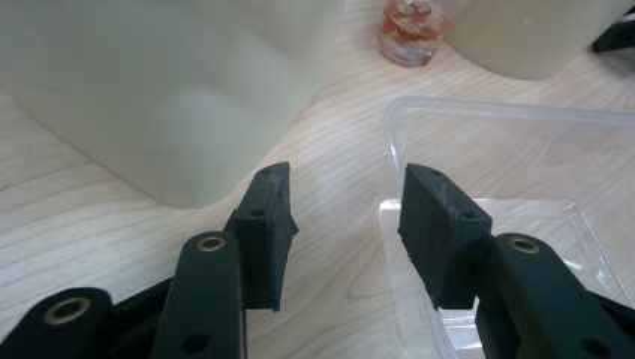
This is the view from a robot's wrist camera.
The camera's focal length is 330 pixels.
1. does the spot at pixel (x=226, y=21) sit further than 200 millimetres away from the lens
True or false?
false
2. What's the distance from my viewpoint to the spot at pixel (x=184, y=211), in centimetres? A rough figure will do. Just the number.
17
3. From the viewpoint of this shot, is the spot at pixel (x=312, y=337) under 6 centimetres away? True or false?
false
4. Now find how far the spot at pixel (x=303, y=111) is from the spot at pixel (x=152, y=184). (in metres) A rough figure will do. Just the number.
0.10
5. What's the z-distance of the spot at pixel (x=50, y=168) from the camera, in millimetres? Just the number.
166
